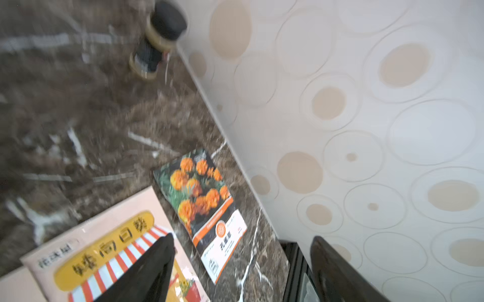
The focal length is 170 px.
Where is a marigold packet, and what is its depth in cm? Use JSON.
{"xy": [189, 178], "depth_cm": 27.6}
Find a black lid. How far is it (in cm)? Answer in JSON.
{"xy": [169, 22], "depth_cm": 20.4}
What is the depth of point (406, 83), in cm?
26.9
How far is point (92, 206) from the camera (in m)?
0.18
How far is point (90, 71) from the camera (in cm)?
21.7
